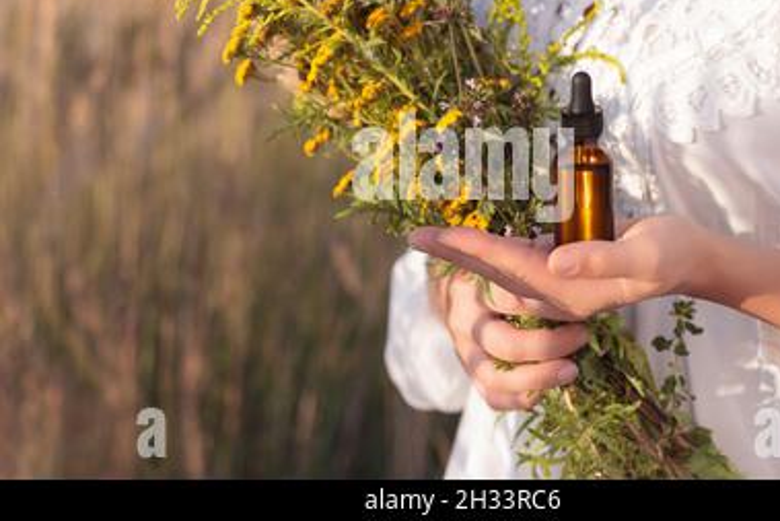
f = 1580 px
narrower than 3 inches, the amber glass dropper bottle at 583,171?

yes

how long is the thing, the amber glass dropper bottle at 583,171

It's about 4 inches long.

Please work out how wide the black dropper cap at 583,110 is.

1 inch, roughly.

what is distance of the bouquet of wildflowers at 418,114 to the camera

It's roughly 39 inches from the lens.

